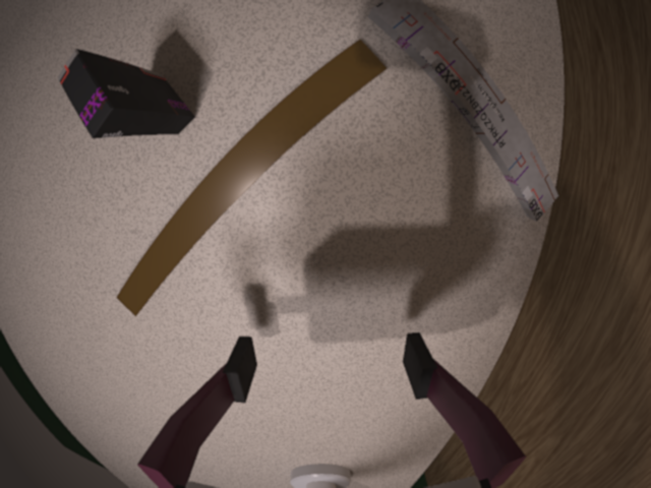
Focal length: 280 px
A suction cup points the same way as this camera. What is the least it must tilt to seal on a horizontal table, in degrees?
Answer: 21
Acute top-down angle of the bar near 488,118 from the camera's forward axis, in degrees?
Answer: 42
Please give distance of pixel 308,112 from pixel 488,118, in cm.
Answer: 11.3
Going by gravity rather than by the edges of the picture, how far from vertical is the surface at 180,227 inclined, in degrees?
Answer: 90
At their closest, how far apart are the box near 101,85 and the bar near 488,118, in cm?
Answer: 12.4
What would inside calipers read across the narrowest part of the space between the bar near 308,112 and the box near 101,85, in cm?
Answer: 3.4
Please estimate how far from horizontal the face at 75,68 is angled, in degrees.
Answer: 0
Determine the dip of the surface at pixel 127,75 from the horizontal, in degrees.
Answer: 90
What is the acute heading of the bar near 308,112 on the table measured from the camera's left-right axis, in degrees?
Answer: 41
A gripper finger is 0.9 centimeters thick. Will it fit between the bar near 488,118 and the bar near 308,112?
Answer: Yes.
